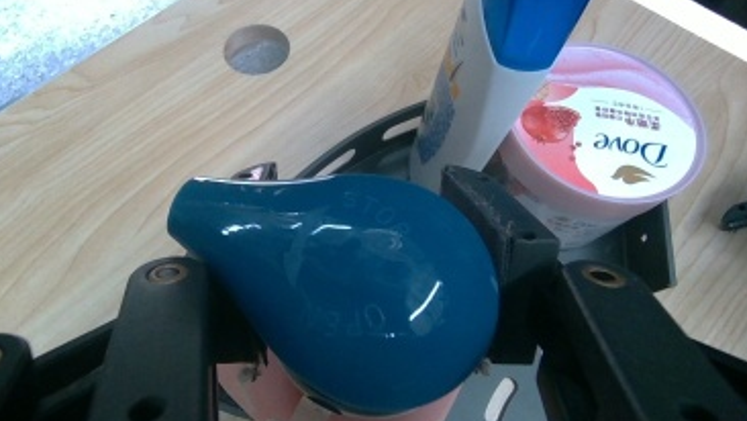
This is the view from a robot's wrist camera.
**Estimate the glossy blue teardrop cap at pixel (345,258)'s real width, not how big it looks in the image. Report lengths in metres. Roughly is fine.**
The glossy blue teardrop cap at pixel (345,258) measures 0.05m across.

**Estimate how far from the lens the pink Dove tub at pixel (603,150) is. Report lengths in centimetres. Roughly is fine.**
The range from the camera to the pink Dove tub at pixel (603,150) is 21cm.

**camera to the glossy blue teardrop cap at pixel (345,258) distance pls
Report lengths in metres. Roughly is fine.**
The camera is separated from the glossy blue teardrop cap at pixel (345,258) by 0.07m.

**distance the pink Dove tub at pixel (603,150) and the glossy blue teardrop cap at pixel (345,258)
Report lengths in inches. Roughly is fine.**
Measured point to point, the pink Dove tub at pixel (603,150) and the glossy blue teardrop cap at pixel (345,258) are 8in apart.

